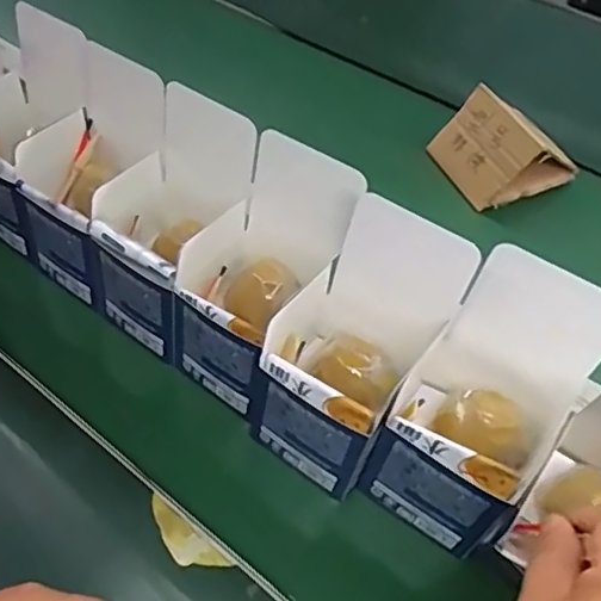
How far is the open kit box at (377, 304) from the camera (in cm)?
43.3
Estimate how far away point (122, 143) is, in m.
0.492
